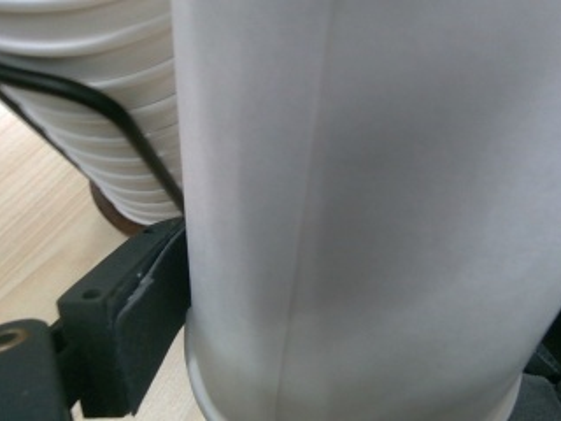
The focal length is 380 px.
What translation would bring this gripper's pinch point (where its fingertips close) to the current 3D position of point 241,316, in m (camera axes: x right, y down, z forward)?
(-0.026, 0.010, -0.049)

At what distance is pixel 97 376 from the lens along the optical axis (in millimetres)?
63

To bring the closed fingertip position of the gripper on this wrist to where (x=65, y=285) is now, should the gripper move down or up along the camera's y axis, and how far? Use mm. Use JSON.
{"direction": "down", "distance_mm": 34}

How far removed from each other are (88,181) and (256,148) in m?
0.234

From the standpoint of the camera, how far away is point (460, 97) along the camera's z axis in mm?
39

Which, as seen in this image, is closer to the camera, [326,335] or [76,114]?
[326,335]

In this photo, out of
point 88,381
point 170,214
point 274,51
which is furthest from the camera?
point 170,214

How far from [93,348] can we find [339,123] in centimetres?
5.0

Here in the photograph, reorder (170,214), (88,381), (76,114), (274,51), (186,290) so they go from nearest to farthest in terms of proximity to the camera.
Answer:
(274,51) → (88,381) → (186,290) → (76,114) → (170,214)

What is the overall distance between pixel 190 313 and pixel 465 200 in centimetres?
6.2

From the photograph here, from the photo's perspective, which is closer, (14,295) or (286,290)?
(286,290)

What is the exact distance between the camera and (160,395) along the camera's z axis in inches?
7.76

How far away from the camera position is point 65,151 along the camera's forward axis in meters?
0.168

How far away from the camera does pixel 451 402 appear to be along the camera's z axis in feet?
0.216

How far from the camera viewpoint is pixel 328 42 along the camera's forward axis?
3.9cm

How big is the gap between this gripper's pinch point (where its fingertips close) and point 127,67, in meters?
0.083

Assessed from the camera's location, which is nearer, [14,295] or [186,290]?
[186,290]

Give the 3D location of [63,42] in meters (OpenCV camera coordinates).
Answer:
(-0.058, -0.045, 0.107)

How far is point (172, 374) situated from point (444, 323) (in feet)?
0.589

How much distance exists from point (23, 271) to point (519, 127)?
25.3cm

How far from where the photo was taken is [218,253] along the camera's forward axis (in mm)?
61

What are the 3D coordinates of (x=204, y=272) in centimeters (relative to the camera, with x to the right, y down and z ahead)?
(-1.3, 1.1, 6.7)

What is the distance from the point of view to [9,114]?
273mm

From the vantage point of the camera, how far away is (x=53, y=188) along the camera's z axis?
0.813 feet

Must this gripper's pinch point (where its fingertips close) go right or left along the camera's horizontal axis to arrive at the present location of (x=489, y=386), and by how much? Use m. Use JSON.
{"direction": "right", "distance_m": 0.019}

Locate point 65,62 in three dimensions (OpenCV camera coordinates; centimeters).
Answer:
(-6.1, -4.2, 11.3)

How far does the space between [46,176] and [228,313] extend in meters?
0.236
